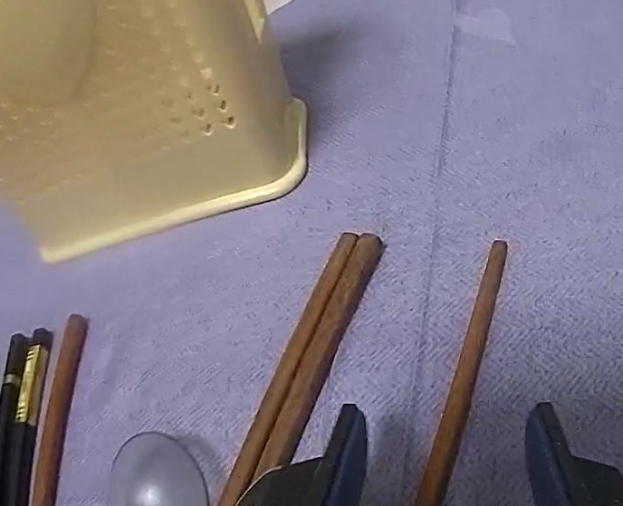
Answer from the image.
farther from camera (the point at (569, 344) vs the point at (541, 182)) - The point at (541, 182).
straight-line distance the point at (244, 84) to the point at (569, 344) - 131 mm.
est. distance the point at (541, 182) to the point at (311, 158) - 90 mm.
depth to the point at (244, 84) - 181 mm.
